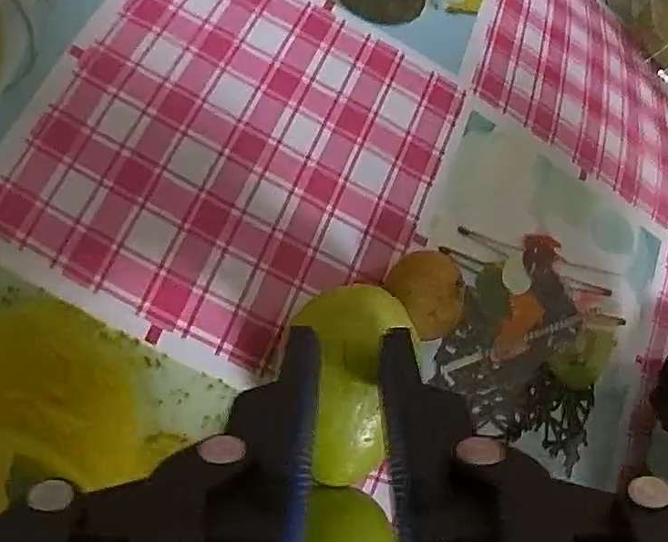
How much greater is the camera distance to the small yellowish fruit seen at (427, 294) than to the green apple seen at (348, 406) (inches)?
1.0 inches
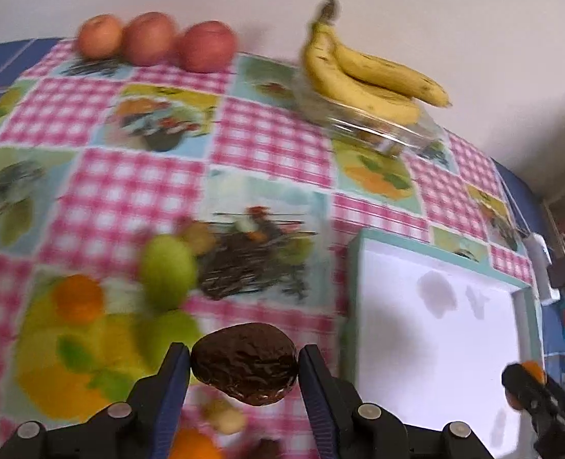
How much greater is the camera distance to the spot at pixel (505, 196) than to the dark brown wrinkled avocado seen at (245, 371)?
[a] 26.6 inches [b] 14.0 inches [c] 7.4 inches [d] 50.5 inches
b
